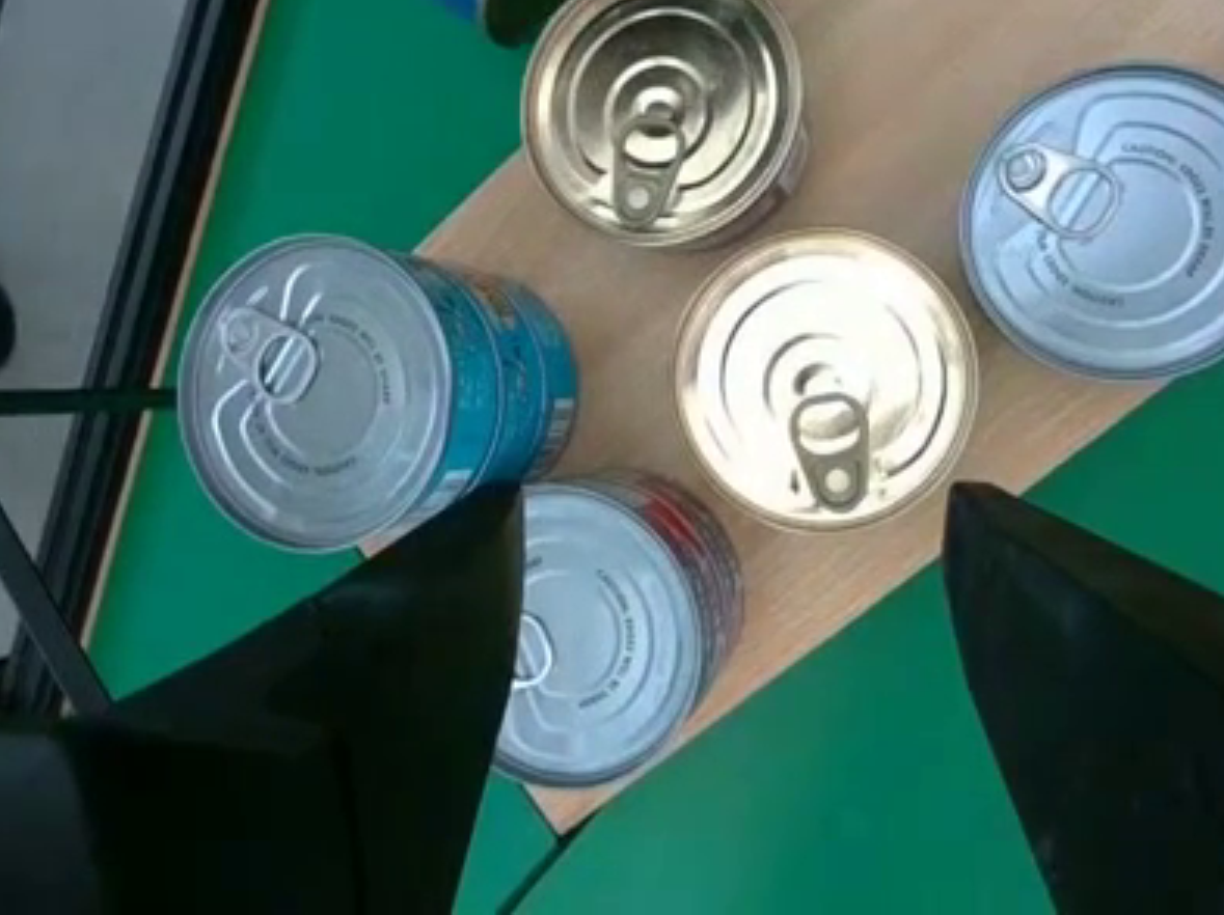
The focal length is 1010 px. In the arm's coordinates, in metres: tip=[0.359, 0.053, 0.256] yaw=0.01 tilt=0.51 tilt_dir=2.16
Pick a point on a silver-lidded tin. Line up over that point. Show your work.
Silver-lidded tin: pixel (630, 558)
Where the gripper would land: (859, 476)
Offset right in the image ~ -0.061 m
Offset up in the image ~ -0.022 m
Image right, in the arm's axes = (cos(yaw), sin(yaw)) = (cos(0.01), sin(0.01)) = (1.000, 0.010)
Image up, in the arm's axes = (-sin(yaw), cos(yaw)) = (-0.010, 1.000)
Move = offset right * image right + offset up * image up = -0.061 * (1.000, 0.010) + (-0.022) * (-0.010, 1.000) = (-0.061, -0.023) m
New position = tip + move = (0.359, 0.053) + (-0.061, -0.023) = (0.298, 0.030) m
Length of the move = sqrt((-0.061)**2 + (-0.023)**2) = 0.065 m
Lined up before the move (within 0.02 m)? 0.065 >= 0.02, so no
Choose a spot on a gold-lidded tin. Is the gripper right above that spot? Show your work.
Gold-lidded tin: pixel (664, 88)
Where the gripper would land: (859, 476)
Offset right in the image ~ -0.052 m
Offset up in the image ~ 0.112 m
Image right, in the arm's axes = (cos(yaw), sin(yaw)) = (cos(0.01), sin(0.01)) = (1.000, 0.010)
Image up, in the arm's axes = (-sin(yaw), cos(yaw)) = (-0.010, 1.000)
Move = offset right * image right + offset up * image up = -0.052 * (1.000, 0.010) + 0.112 * (-0.010, 1.000) = (-0.053, 0.111) m
New position = tip + move = (0.359, 0.053) + (-0.053, 0.111) = (0.306, 0.164) m
Length of the move = sqrt((-0.053)**2 + 0.111**2) = 0.123 m
Lined up (within 0.02 m)? 0.123 >= 0.02, so no
